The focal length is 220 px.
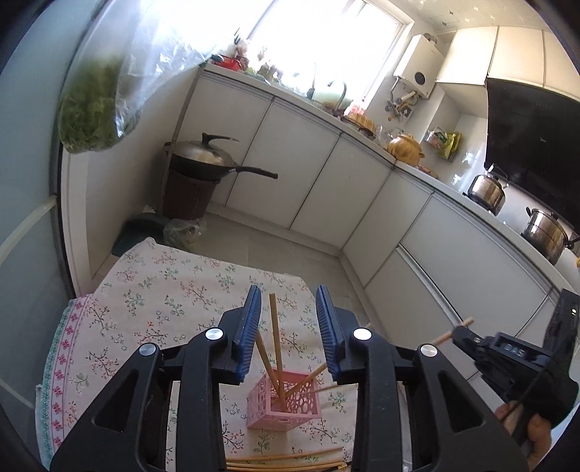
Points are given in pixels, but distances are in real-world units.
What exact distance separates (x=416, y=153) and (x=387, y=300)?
85.8 centimetres

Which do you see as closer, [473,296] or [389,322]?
[473,296]

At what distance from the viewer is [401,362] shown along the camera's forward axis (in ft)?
0.219

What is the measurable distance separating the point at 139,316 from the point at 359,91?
191.1 centimetres

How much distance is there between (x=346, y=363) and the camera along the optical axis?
0.069 m

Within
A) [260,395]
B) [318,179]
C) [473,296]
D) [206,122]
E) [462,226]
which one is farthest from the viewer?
[318,179]

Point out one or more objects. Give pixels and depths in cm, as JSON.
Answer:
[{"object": "pink perforated holder", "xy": [285, 405], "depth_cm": 25.8}, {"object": "floral tablecloth", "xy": [152, 291], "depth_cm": 36.8}]

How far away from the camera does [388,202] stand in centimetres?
119.0

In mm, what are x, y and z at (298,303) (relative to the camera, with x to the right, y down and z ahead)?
(21, 167, 547)

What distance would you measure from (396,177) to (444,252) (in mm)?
580

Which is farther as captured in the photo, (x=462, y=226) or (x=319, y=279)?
(x=319, y=279)

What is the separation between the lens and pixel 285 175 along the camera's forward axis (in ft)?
3.820

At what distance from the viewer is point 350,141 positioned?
1.105 m

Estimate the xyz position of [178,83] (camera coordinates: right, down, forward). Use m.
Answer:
(-0.450, -0.622, 0.661)

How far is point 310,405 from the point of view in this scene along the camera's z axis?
24.4 centimetres

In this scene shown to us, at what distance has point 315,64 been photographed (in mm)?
1299

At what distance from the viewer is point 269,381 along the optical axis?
0.812ft

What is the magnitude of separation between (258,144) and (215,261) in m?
0.744
